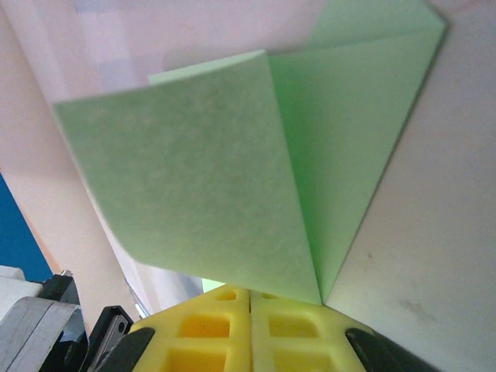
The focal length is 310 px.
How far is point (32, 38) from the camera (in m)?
0.371
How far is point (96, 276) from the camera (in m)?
0.697
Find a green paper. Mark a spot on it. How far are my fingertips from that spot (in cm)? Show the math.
Where the fingertips would meet: pixel (250, 294), depth ≈ 9.4 cm
Green paper: pixel (183, 158), depth ≈ 5.5 cm
Forward = object depth − fingertip depth = 5.5 − 9.4 = -3.9 cm
Right of the fingertips ≈ -1.3 cm
Down from the fingertips ≈ -3.9 cm
Straight-line distance = √(forward² + right² + down²) = √((-3.9)² + (-1.3)² + (-3.9)²) = 5.7 cm
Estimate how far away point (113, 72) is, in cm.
14.2
